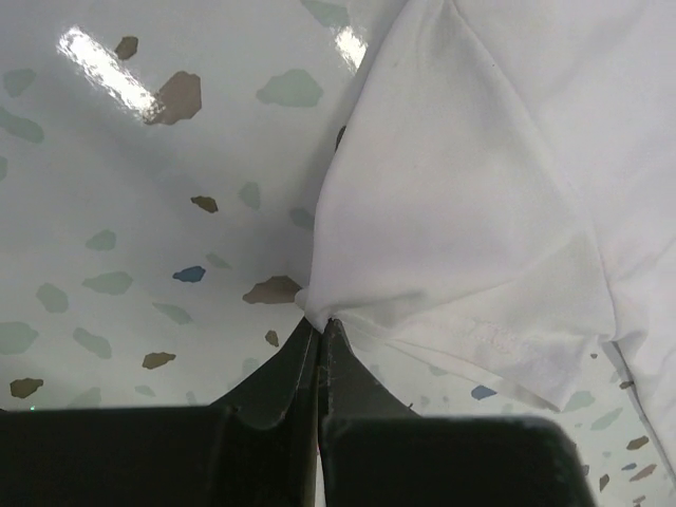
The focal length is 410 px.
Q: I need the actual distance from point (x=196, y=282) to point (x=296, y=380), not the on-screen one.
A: 7.9cm.
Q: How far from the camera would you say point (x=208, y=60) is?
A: 12.1cm.
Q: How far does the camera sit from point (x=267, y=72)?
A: 12.5cm.
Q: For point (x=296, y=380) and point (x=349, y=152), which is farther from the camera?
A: Point (x=349, y=152).
